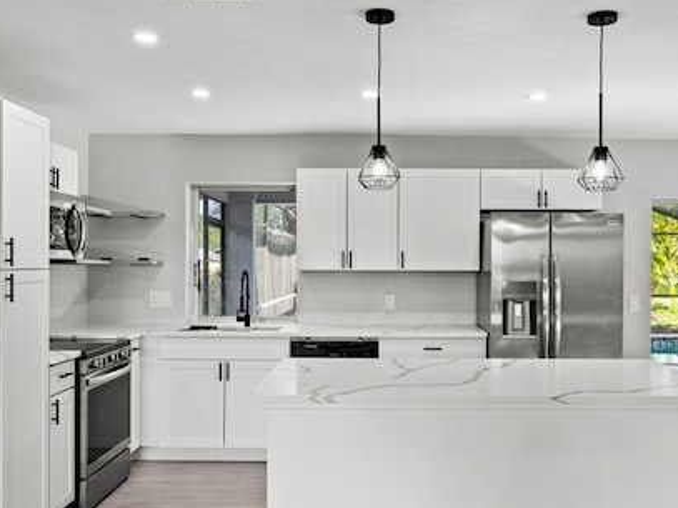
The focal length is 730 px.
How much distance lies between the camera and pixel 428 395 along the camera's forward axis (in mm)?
2581

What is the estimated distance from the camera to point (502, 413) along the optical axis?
8.89 feet

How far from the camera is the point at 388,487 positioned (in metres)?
2.73

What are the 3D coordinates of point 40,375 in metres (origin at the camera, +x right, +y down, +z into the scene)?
(-1.38, 0.57, 3.46)

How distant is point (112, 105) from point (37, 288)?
158 cm

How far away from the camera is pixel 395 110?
4.61 metres

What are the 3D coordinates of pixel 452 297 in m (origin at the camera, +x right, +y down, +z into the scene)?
(0.86, 0.33, 5.45)

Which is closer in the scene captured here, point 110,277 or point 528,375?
point 528,375

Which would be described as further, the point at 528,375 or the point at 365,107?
the point at 365,107

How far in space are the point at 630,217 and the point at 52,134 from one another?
4.18 metres

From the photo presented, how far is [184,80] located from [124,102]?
2.26 ft

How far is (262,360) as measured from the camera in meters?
4.91

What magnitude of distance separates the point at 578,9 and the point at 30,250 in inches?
101

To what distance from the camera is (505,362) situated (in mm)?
3350

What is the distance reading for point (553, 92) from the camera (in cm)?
408

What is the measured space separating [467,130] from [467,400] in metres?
3.03

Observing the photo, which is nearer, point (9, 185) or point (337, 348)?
point (9, 185)

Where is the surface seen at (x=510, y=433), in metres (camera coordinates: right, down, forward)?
(0.65, 0.68, 2.71)

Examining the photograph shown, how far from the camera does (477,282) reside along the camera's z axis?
5400mm

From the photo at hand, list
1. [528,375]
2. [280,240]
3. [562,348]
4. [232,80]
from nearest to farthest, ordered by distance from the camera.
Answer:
[528,375]
[232,80]
[562,348]
[280,240]

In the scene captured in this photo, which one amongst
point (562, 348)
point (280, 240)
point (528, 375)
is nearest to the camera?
point (528, 375)

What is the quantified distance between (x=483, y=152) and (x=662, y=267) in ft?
5.45

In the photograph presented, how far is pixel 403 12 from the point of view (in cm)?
289
